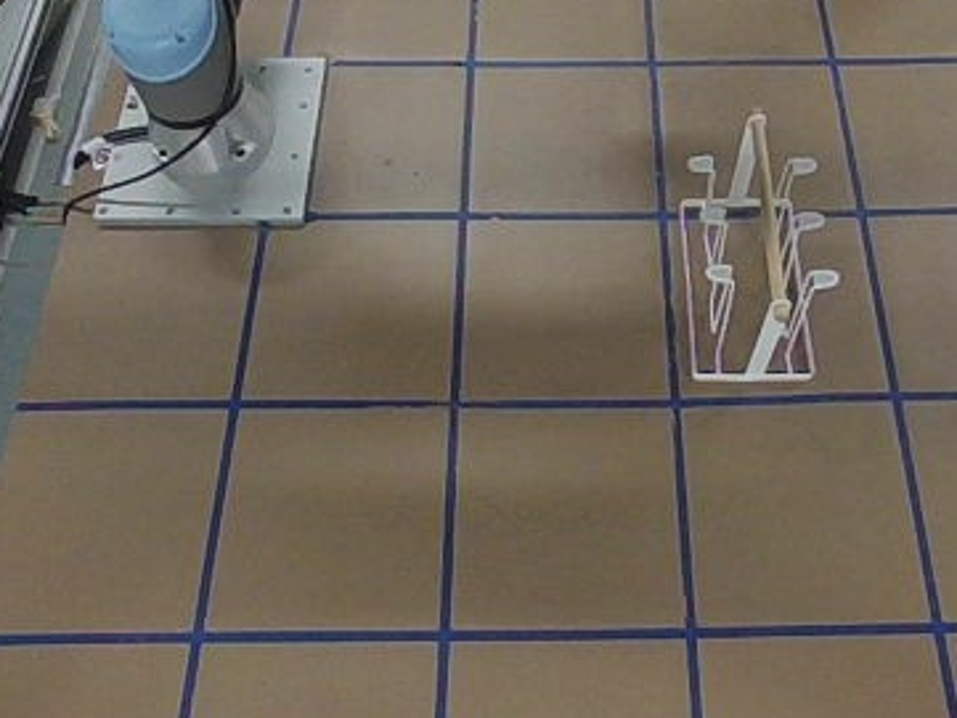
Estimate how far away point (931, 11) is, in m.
1.342
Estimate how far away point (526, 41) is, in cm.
131.9
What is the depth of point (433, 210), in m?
1.185
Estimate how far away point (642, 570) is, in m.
0.975
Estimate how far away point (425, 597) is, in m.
0.963
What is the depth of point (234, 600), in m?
0.964
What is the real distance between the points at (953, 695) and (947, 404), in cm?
29.4
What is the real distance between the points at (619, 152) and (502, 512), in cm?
47.4
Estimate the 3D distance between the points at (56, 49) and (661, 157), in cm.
178.9
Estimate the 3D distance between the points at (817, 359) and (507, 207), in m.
0.404
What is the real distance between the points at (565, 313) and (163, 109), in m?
0.508
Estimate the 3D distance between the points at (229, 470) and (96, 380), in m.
0.192
